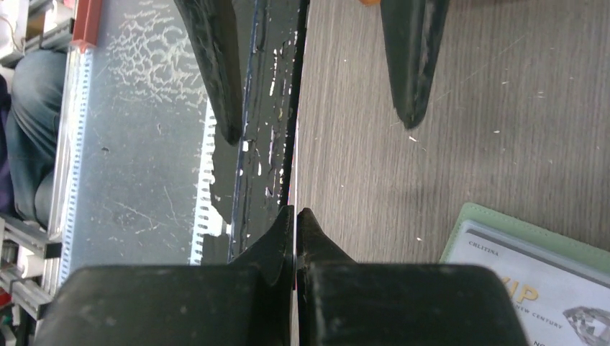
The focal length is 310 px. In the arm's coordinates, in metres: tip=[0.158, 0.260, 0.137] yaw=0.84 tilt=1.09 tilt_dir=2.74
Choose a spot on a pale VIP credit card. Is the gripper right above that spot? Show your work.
Pale VIP credit card: at (557, 291)
Going straight down, the gripper lands at: (378, 214)
Error right in the picture ≈ 0.114 m
Error up in the picture ≈ -0.046 m
Picture right, in the arm's axes = (cos(yaw), sin(yaw)) = (cos(0.84), sin(0.84)) = (0.667, 0.745)
Picture up, in the arm's axes = (-sin(yaw), cos(yaw)) = (-0.745, 0.667)
Move = error right × picture right + error up × picture up = 0.114 × (0.667, 0.745) + (-0.046) × (-0.745, 0.667) = (0.110, 0.054) m
Goal = tip + move = (0.158, 0.260) + (0.110, 0.054) = (0.268, 0.314) m
Distance to move = √(0.110² + 0.054²) = 0.123 m
Lined up (within 0.02 m)? 0.123 ≥ 0.02, so no
